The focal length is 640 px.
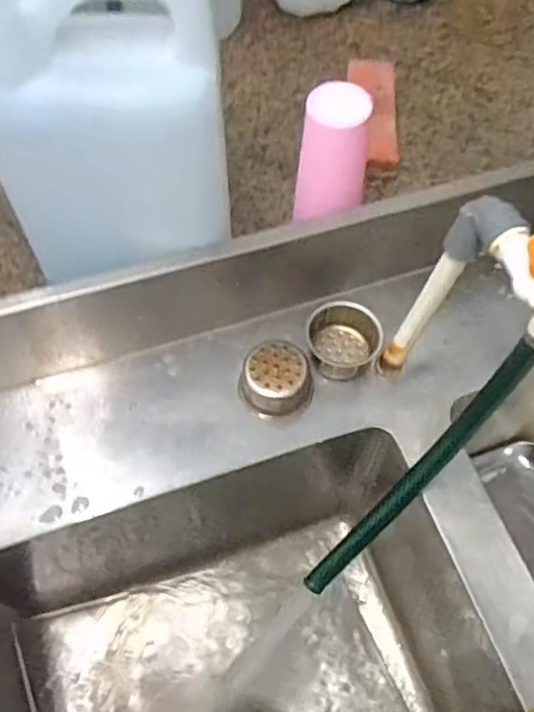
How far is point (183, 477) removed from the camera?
1.982 ft

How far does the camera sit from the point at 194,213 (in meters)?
0.55

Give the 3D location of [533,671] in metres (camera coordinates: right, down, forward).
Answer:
(0.222, 0.263, 0.517)

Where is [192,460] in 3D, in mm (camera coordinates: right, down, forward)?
(-72, 101, 608)

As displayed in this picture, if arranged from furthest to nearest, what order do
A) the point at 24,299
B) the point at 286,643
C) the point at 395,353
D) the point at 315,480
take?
the point at 315,480 > the point at 286,643 > the point at 395,353 > the point at 24,299

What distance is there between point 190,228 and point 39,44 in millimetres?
176

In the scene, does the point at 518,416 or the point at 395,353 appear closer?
the point at 395,353

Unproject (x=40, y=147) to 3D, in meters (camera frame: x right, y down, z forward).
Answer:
(-0.172, -0.158, 0.494)

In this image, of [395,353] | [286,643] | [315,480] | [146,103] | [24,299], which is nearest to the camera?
[146,103]

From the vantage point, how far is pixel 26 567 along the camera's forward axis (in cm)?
77.8

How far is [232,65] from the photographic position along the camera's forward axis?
2.815 feet

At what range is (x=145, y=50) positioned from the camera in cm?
46.1

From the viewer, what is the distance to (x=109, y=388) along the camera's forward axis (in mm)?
655

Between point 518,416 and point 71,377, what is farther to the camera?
point 518,416

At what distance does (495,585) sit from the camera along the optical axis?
0.55 meters

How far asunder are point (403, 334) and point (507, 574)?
0.771 feet

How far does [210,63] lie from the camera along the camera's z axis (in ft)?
1.59

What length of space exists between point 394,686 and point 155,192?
64.2 cm

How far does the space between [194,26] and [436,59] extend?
0.53 meters

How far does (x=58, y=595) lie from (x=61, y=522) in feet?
0.92

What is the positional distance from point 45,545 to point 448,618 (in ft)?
1.70

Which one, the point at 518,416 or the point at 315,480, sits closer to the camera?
the point at 518,416

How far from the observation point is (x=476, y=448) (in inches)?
33.26
